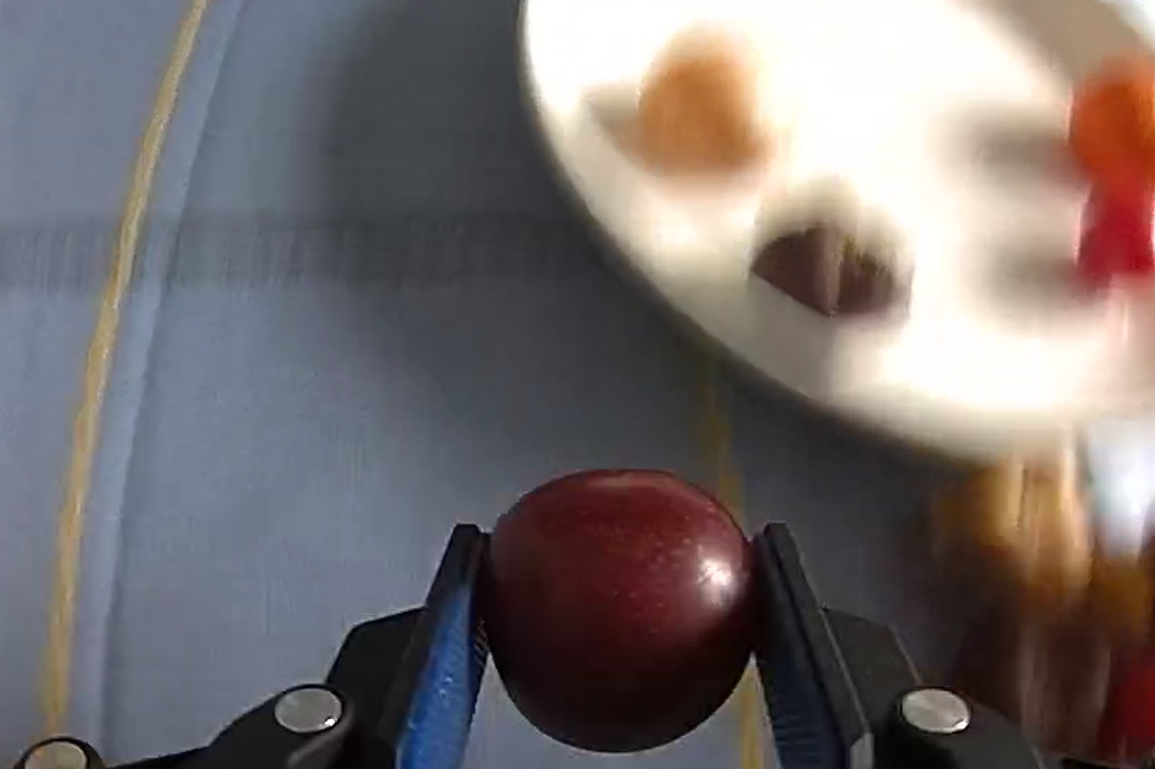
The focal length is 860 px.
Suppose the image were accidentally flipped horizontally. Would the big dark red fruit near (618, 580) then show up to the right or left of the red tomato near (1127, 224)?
Right.
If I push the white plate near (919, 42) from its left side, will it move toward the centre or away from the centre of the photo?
Away from the centre.
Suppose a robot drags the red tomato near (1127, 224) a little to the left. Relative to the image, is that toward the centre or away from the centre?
Toward the centre.
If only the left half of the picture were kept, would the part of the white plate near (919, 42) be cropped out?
Yes.
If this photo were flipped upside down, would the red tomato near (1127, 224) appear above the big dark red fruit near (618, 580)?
No.
